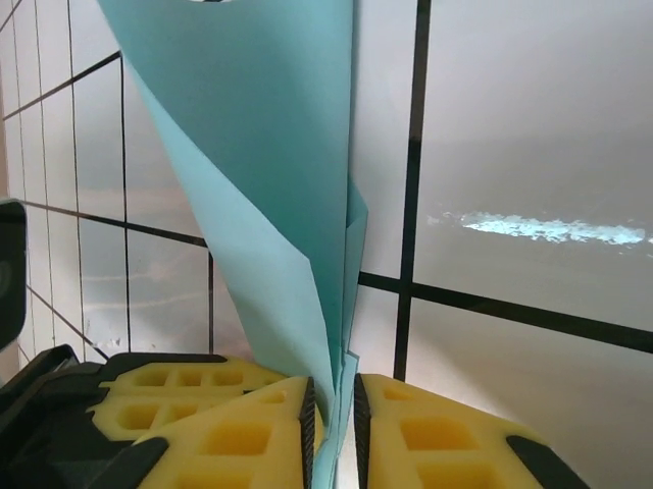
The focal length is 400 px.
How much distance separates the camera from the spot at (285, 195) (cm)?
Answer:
11 cm
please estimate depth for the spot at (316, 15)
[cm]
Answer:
12 cm
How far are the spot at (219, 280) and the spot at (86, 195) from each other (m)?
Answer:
0.19 m
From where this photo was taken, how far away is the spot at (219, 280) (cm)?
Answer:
17 cm
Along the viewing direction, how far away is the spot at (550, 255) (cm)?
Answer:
8 cm
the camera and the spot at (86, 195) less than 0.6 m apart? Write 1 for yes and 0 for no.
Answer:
1
